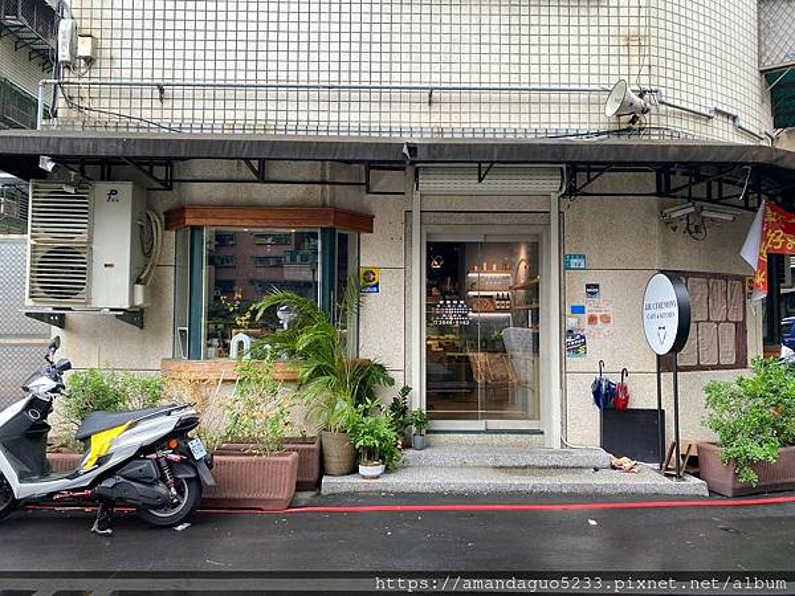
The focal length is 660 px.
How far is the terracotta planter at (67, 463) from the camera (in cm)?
634.8
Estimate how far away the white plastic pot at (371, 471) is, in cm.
692.2
